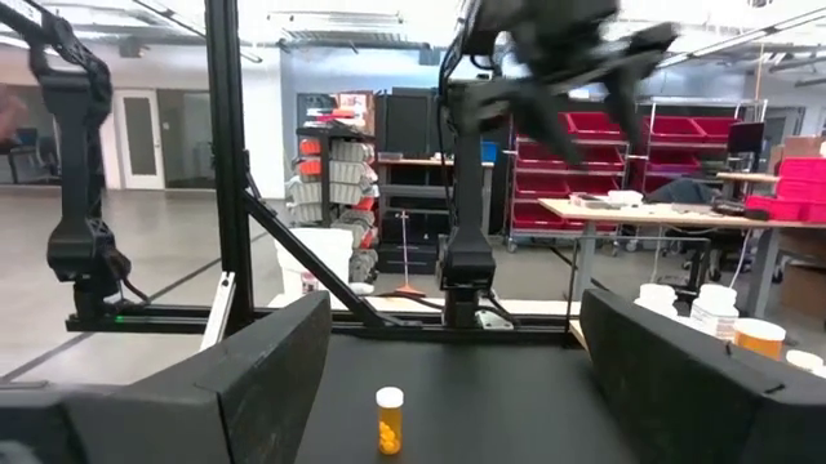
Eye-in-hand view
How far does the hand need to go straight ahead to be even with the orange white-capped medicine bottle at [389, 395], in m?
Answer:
Roughly 0.24 metres ahead of the tips.
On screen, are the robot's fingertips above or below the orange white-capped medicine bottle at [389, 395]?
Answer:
In the picture, the robot's fingertips are above the orange white-capped medicine bottle at [389, 395].
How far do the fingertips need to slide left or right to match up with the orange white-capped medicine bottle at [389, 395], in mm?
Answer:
Roughly 36 millimetres to the left for the orange white-capped medicine bottle at [389, 395].
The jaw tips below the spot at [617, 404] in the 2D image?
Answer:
No.
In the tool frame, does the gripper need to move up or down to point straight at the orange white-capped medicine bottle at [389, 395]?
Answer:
To aim directly at the orange white-capped medicine bottle at [389, 395], the end effector must shift, in its own frame, down.
